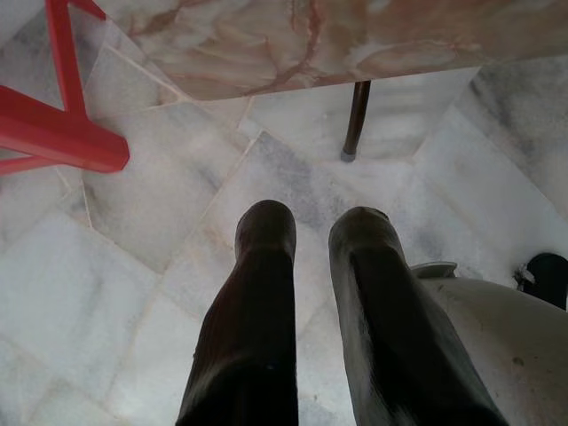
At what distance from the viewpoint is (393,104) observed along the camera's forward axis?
2.042 ft

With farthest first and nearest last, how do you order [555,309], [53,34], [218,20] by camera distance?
[53,34]
[218,20]
[555,309]

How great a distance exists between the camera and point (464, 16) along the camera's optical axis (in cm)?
27.2

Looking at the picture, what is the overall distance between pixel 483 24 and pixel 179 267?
58.7 centimetres

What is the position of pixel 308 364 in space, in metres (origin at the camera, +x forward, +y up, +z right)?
(0.645, -0.276, 0.041)

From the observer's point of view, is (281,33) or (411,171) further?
(411,171)

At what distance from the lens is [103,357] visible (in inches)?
27.25

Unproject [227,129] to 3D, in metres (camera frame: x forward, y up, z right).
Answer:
(0.653, 0.154, -0.107)

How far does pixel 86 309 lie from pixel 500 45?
2.543 ft

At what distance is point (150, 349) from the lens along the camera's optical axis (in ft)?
2.234

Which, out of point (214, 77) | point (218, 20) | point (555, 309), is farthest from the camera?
point (214, 77)

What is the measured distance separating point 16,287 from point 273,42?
2.433 feet

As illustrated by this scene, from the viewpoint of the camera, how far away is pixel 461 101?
0.614 m

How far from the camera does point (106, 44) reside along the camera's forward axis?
2.206ft

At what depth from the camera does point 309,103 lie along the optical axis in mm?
634

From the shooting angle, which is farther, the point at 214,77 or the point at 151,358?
the point at 151,358

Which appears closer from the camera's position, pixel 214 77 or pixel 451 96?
pixel 214 77

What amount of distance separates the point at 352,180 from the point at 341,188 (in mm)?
25

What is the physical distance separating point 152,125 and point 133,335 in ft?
1.330

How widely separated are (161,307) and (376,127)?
1.708 ft

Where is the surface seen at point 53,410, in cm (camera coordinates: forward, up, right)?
(70.6, -39.5, -46.3)

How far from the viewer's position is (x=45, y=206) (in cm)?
69.8

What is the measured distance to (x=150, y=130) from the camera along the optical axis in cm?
67.0
